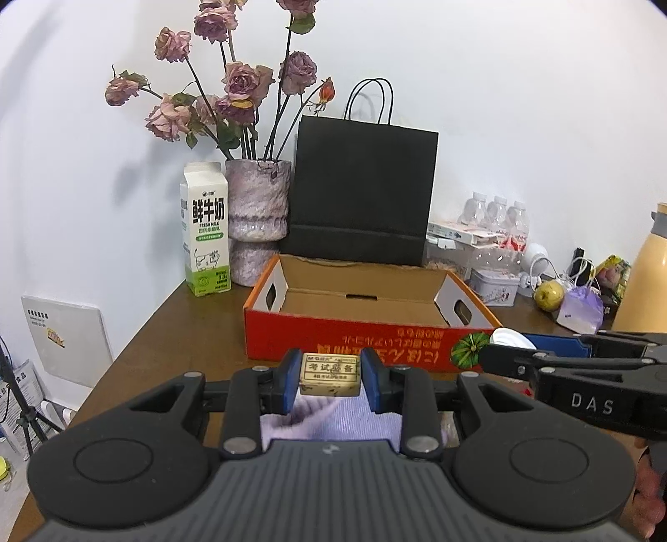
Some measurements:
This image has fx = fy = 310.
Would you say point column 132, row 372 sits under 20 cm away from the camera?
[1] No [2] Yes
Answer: 1
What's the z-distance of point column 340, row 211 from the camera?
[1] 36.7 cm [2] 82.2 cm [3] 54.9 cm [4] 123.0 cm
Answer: 3
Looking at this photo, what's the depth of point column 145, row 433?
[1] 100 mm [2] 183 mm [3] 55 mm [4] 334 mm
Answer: 3
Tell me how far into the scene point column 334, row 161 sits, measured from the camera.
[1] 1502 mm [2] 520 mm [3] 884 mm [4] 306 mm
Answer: 2
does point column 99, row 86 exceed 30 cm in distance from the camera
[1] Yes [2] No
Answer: 1
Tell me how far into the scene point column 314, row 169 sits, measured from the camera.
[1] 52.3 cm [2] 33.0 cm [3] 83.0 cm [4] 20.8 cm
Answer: 1
